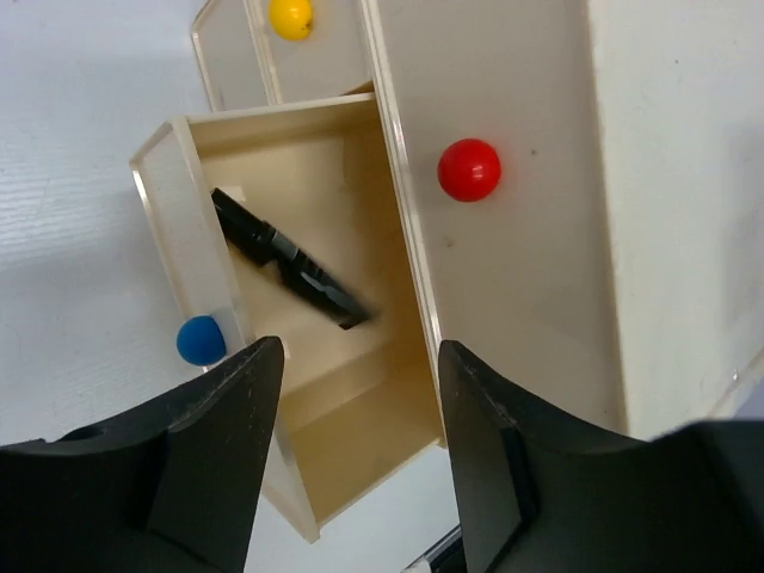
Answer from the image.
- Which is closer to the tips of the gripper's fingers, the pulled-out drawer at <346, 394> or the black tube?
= black tube
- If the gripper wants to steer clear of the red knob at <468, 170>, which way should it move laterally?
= left
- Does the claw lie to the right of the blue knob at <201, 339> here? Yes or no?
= Yes.
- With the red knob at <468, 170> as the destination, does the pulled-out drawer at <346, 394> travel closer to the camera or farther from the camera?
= closer
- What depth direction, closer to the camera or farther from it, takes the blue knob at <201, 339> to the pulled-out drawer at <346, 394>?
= farther
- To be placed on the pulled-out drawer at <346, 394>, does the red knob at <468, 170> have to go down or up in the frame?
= down
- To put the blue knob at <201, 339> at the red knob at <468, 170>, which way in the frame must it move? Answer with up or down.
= up
